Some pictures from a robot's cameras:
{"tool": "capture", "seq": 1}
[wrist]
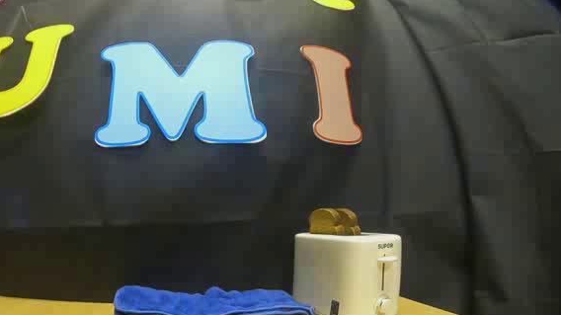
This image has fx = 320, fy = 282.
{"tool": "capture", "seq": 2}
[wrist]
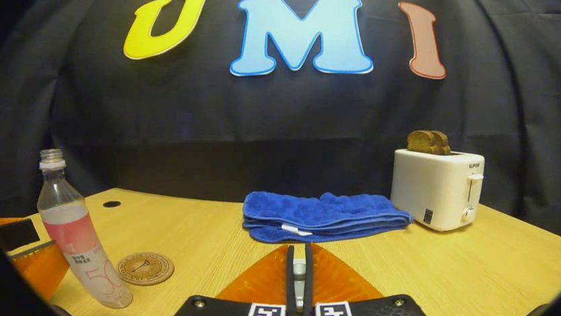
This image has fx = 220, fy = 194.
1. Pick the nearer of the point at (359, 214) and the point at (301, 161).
point at (359, 214)
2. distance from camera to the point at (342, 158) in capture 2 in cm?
54.3
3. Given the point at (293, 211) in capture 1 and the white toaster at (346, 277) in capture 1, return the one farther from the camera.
point at (293, 211) in capture 1
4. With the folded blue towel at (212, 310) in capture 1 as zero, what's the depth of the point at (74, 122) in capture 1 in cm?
15.0
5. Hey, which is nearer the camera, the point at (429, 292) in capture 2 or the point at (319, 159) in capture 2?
point at (429, 292) in capture 2
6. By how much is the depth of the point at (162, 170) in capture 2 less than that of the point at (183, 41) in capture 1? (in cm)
17.5
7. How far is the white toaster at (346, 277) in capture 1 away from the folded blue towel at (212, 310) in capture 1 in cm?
22.9
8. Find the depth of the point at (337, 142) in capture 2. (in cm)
53.7
